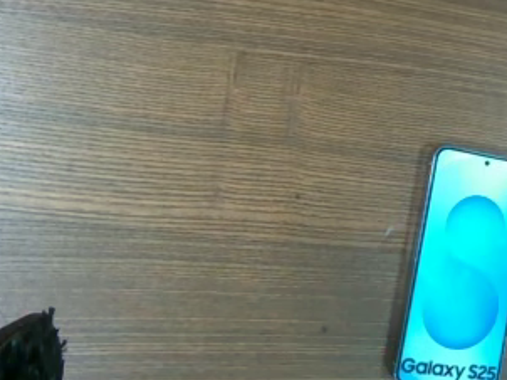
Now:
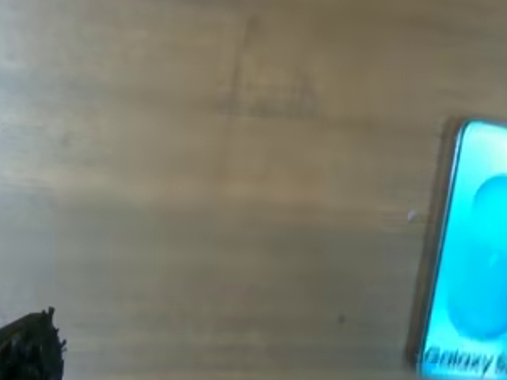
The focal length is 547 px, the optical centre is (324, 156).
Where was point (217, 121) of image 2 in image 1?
[209, 148]
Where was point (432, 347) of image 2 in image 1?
[408, 356]
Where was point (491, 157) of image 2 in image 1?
[463, 180]
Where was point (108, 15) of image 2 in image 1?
[109, 51]
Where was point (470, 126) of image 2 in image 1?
[444, 153]
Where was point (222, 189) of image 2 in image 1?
[214, 210]
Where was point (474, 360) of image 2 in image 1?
[448, 369]
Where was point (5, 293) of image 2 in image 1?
[14, 306]
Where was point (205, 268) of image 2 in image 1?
[198, 283]
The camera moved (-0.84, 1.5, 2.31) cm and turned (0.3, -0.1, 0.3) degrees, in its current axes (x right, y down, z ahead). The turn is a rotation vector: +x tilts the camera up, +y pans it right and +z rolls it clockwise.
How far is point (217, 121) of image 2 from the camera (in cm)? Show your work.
Match in image 1: (209, 148)
Lens distortion: small
Corrected for the turn = (209, 148) rotated by (-0.3, 0.1, -0.3) degrees = (210, 151)
Parallax in y = 151 − 121 = 30 px
Pixels from centre = 151 − 156 = -5 px
Depth = (focal length × move down − pixels from centre × move ahead) / parallax = (547 × 1.5 − (-5) × 2.31) / 30 = (820.5 − (-11.55)) / 30 = 832.05 / 30 = 27.7 cm
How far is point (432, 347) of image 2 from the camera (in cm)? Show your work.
Match in image 1: (408, 356)
Lens distortion: small
Corrected for the turn = (408, 356) rotated by (-0.3, 0.1, -0.3) degrees = (410, 359)
Parallax in x = 410 − 432 = -22 px
Pixels from centre = 410 − 324 = 86 px
Depth = (focal length × move right − pixels from centre × move ahead) / parallax = (547 × (-0.84) − 86 × 2.31) / (-22) = (-459.48 − 198.66) / (-22) = -658.14 / (-22) = 29.9 cm
